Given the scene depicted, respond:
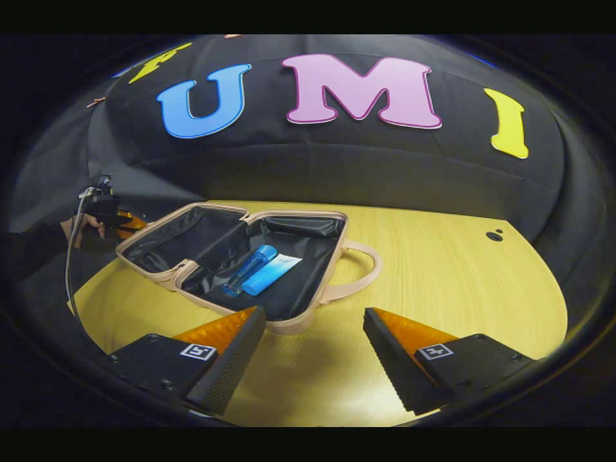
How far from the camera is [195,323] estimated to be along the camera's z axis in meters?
0.275

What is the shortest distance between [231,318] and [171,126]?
0.661 meters

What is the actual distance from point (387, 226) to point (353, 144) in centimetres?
24.7

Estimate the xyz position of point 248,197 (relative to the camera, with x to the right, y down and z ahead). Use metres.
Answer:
(-0.190, -0.123, 0.629)

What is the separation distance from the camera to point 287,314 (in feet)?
0.942

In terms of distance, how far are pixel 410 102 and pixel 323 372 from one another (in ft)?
1.995

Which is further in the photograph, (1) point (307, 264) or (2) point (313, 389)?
(1) point (307, 264)

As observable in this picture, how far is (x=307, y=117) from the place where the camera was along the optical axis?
42.5 cm

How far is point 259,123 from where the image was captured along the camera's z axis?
1.499ft

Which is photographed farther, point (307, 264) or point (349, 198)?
point (349, 198)

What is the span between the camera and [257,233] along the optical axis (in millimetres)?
469

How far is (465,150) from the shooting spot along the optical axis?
373 millimetres

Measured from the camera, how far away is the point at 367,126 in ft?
1.352

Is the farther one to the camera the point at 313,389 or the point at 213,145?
the point at 213,145

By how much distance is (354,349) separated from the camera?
0.224 meters

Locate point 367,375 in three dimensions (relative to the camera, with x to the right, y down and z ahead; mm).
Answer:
(74, 203, 185)

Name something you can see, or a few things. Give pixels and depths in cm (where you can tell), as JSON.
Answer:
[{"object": "blue-and-white tube", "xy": [273, 272], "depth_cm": 35.7}, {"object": "counter", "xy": [443, 276], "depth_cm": 32.0}, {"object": "suitcase", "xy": [283, 321]}]

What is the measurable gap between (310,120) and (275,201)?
0.988ft
